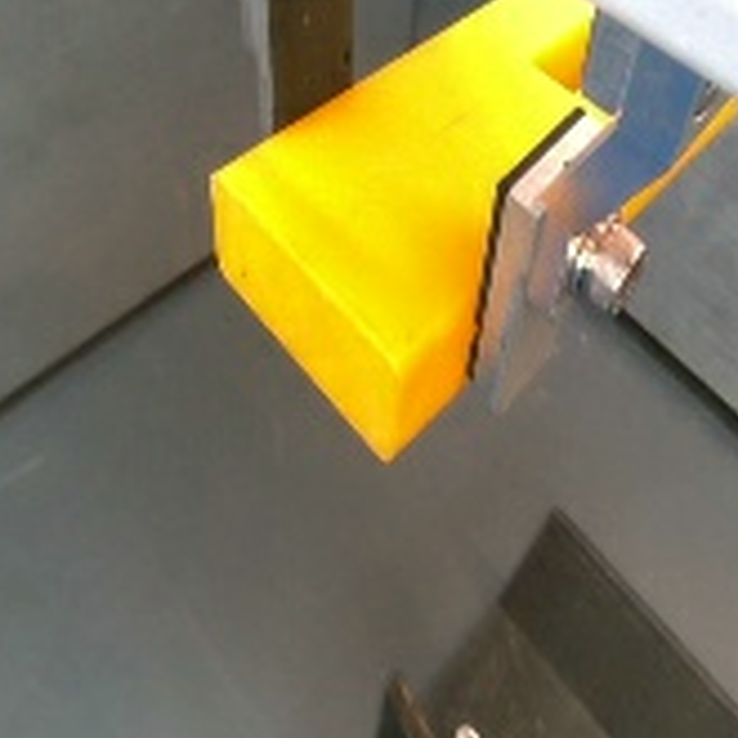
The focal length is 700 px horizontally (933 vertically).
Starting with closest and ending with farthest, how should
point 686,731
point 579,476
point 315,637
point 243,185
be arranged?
point 243,185 < point 686,731 < point 315,637 < point 579,476

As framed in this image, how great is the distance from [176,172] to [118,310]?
6.3 centimetres

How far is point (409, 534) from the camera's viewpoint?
31.9 centimetres

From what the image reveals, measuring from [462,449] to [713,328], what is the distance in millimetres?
138

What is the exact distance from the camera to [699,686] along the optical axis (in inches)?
10.19

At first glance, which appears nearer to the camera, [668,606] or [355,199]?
[355,199]

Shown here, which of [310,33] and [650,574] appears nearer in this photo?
[310,33]

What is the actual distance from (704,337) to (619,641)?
5.78 inches

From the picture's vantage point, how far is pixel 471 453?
34.2 cm

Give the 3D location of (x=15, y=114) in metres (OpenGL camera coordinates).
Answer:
(-0.165, 0.089, -0.324)

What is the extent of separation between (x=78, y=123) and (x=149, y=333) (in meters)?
0.08

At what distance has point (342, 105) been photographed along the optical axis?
0.15 metres

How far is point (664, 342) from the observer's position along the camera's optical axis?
0.37 meters

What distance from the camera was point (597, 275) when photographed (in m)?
0.11

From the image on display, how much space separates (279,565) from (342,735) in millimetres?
62

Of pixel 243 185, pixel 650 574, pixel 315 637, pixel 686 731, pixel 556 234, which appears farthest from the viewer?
pixel 650 574

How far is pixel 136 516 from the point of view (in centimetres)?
31.3

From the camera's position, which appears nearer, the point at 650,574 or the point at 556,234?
the point at 556,234

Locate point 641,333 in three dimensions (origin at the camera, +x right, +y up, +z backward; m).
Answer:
(0.149, 0.015, -0.385)

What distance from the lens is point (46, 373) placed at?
340 millimetres

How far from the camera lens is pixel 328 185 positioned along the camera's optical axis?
14.0 centimetres

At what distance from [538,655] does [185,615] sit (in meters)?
0.15

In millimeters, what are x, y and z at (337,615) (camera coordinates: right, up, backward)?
(-13, -79, -298)
